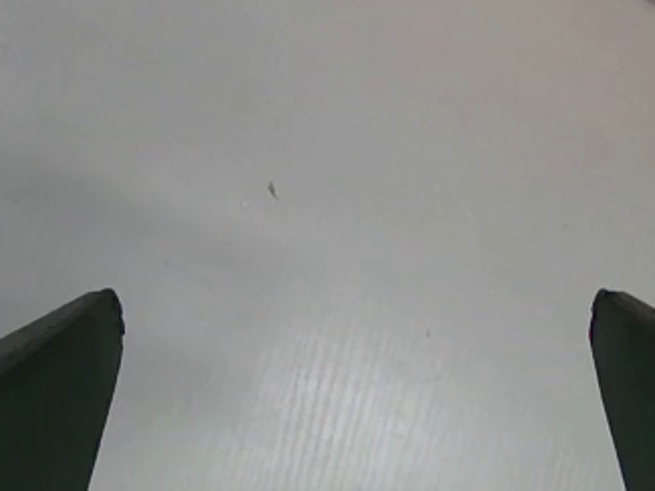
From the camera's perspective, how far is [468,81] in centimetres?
34.5

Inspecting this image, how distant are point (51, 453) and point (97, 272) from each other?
18.7 centimetres

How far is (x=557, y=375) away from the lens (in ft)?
1.132

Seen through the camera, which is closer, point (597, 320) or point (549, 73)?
point (597, 320)

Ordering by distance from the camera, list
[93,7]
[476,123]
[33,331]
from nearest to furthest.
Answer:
[33,331] < [93,7] < [476,123]

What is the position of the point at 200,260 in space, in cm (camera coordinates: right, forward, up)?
(-4.9, 31.0, -0.6)

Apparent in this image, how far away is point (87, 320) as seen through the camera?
13.5cm

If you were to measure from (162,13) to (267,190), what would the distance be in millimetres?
81

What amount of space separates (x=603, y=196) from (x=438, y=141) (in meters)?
0.083

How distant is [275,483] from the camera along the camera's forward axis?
12.28 inches

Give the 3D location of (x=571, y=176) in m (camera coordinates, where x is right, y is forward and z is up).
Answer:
(0.109, 0.354, 0.031)

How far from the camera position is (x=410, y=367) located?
0.329 m

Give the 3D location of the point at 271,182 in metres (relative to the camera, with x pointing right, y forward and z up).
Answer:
(-0.023, 0.320, 0.025)

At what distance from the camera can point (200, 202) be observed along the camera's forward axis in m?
0.312

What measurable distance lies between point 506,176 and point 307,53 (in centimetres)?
10.1

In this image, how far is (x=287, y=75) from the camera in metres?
0.325

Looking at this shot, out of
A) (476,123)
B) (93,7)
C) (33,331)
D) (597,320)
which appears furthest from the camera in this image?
(476,123)

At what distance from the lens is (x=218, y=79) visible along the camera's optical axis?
31.8cm

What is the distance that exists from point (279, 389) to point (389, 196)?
3.56 inches

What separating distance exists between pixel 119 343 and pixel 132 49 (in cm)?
18.8

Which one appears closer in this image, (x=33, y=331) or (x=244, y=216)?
(x=33, y=331)

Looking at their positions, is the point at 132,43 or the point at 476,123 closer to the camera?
the point at 132,43

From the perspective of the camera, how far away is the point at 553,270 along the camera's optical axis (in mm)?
349
